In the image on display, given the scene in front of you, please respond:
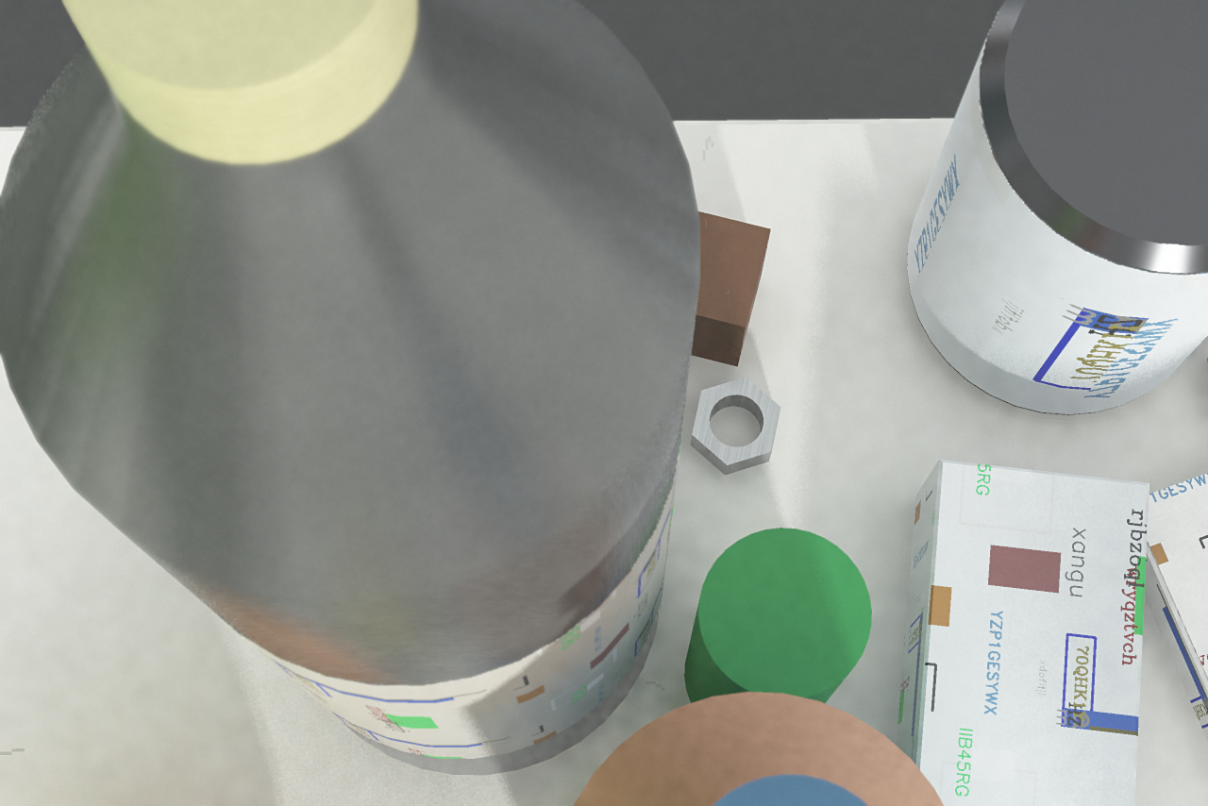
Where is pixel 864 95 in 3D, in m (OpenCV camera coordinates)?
(0.158, -0.186, 1.206)

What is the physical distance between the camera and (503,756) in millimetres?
425

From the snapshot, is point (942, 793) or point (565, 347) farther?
point (942, 793)

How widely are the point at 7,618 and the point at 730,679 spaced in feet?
0.616

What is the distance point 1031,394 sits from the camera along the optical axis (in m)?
0.464

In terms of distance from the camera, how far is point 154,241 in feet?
0.652

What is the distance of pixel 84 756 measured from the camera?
0.460 meters

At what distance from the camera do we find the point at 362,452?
21.6 cm

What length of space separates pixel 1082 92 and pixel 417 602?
20.1cm

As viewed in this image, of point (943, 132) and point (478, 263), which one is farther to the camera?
point (943, 132)

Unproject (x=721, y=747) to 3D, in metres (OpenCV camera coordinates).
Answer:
(0.018, 0.053, 0.305)

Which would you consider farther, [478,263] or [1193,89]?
[1193,89]

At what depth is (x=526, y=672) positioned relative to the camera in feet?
1.060

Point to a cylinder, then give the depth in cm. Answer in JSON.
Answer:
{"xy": [779, 618], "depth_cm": 38.2}

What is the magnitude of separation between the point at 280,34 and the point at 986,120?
0.242 meters

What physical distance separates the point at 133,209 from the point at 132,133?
0.011m

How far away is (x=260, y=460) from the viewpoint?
21.7cm

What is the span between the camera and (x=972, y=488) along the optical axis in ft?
1.434
